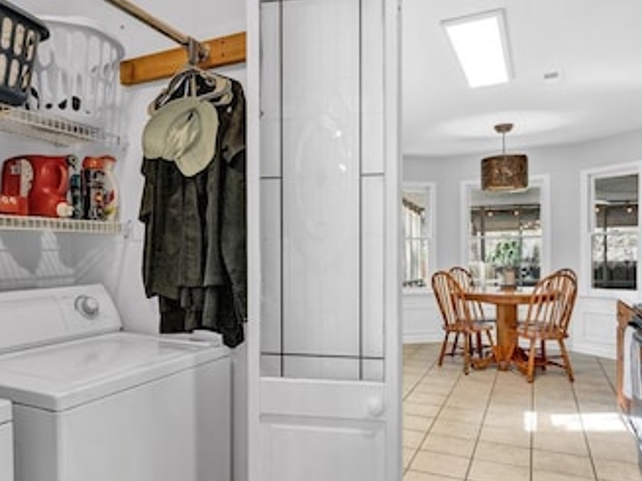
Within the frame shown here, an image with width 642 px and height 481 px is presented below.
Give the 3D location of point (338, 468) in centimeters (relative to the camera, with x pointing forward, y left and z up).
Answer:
(148, -4, -60)

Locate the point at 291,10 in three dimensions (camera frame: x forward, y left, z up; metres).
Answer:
(1.51, 0.09, 0.63)

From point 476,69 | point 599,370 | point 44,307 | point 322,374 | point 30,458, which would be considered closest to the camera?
point 30,458

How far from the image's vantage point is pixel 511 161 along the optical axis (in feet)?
17.6

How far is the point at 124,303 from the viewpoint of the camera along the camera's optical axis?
2168 millimetres

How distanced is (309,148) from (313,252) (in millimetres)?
286

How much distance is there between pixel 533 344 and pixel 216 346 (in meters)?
4.11

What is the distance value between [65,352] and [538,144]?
6403 mm

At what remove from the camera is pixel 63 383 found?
1.33 m

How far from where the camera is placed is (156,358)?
1656 mm

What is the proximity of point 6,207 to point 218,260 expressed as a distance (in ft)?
2.39

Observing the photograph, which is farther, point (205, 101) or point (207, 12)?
point (207, 12)

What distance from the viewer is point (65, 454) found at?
126 centimetres

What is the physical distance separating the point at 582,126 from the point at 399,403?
5327 millimetres

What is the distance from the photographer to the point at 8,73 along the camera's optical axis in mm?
1573

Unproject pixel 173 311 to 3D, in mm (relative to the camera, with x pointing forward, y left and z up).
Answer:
(1776, 489, -231)

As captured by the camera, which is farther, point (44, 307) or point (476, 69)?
point (476, 69)

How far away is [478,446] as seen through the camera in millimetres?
3542

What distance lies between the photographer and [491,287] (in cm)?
700

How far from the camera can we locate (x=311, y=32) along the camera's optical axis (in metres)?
1.50

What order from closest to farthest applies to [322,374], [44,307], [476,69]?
1. [322,374]
2. [44,307]
3. [476,69]

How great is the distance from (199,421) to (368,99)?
1.11 m
